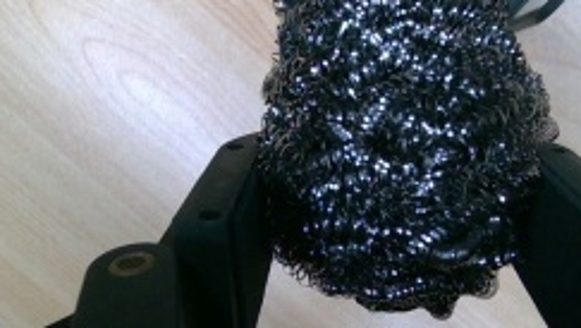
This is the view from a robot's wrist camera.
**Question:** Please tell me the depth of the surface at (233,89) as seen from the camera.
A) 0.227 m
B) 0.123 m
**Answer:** A)

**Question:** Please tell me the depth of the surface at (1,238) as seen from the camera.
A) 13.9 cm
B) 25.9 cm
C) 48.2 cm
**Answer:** B)

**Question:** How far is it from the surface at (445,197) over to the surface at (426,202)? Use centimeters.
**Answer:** 0.3 cm

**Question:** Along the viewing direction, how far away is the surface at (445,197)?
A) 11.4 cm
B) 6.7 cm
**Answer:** B)

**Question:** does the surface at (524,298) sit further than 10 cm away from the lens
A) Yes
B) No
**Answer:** A)

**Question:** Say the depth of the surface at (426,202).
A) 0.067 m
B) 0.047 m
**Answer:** A)

